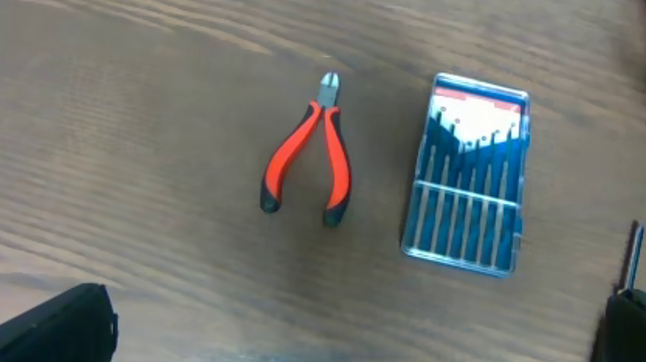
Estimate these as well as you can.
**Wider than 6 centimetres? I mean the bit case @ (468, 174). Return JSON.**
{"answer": true}

